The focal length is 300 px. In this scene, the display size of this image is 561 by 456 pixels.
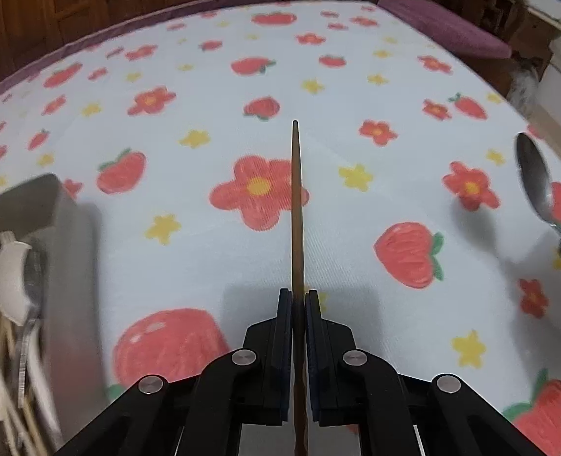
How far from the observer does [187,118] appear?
26.8cm

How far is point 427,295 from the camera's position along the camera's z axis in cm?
17.3

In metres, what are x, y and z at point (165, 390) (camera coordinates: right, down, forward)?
(-0.031, 0.043, 0.067)

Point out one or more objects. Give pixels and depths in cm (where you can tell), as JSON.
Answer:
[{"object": "brown chopstick", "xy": [297, 210]}, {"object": "worktop", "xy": [212, 97], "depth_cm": 28.6}]

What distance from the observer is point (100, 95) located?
30.9 cm

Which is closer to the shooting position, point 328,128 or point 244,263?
point 244,263

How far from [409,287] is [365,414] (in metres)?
0.127

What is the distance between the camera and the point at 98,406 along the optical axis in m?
0.124

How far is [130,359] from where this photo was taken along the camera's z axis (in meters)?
0.153

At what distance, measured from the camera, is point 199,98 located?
0.286m

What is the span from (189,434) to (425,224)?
0.201m

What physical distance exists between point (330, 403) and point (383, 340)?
10.5 centimetres

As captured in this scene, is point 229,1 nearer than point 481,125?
No

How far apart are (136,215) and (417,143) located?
0.247 m

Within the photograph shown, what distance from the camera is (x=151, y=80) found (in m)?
0.316

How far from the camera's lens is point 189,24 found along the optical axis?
1.404 feet

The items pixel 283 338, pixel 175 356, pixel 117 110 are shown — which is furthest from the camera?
pixel 117 110

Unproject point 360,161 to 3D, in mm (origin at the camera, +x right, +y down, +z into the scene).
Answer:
(65, -54, 234)
